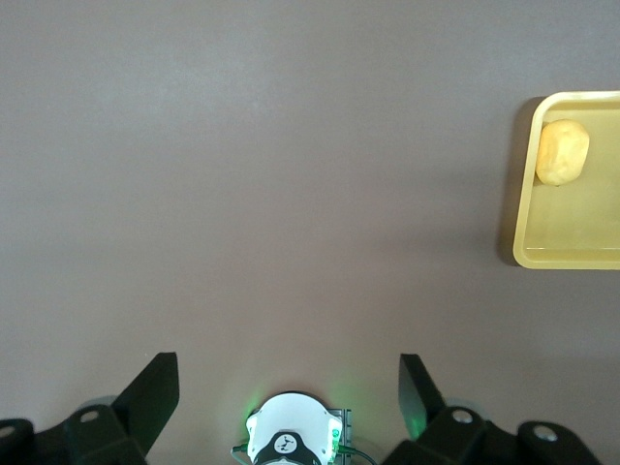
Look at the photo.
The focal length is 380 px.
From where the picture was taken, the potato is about 51.8 cm away.
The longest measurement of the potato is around 9.2 cm.
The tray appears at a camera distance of 59.5 cm.
